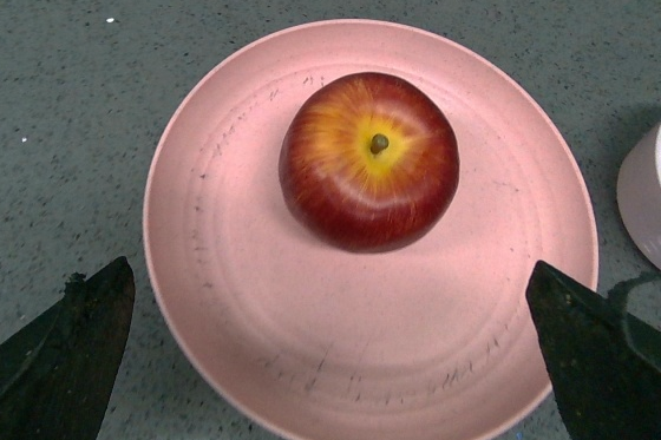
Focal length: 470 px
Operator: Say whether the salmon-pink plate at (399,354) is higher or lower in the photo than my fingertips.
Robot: lower
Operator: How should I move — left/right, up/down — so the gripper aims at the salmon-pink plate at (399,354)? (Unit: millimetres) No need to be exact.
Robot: 46 millimetres to the right, 113 millimetres down
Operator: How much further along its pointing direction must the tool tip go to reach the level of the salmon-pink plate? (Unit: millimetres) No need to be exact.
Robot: 77 millimetres
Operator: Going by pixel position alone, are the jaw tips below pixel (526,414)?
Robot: no
